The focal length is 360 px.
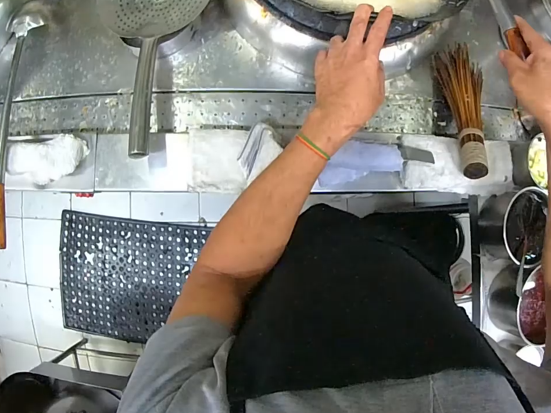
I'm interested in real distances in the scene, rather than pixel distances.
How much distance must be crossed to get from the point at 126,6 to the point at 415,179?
63.3 centimetres

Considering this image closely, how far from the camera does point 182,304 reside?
0.354 m

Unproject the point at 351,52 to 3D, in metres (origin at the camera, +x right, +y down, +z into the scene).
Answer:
(0.087, -0.185, 0.398)

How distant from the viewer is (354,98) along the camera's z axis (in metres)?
0.395

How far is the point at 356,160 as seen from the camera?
1.817 ft

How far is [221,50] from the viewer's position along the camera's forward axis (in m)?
0.637

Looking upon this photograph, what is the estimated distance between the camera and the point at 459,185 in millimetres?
591

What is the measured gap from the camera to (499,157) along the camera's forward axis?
1.901 feet

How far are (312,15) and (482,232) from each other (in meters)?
0.530

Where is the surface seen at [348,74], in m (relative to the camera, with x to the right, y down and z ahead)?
(0.083, -0.156, 0.397)

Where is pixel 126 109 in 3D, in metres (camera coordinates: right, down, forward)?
(-0.291, -0.173, 0.624)

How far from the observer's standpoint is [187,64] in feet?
2.060

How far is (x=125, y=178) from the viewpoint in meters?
0.578

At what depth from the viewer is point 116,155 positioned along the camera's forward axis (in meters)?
0.579
